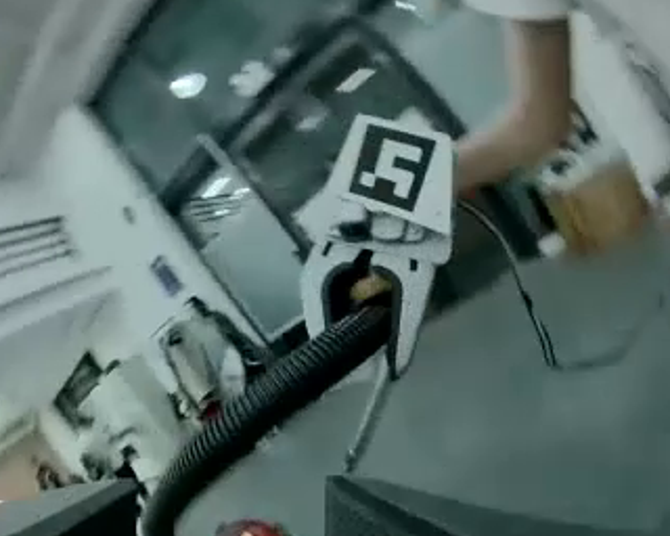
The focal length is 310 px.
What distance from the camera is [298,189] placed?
3109mm

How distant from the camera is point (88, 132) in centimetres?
303.3

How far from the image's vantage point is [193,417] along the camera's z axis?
330.2 cm

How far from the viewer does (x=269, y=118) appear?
2.99 metres

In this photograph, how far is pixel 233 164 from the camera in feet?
10.27

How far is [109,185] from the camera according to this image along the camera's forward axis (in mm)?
3102

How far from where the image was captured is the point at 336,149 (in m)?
2.96
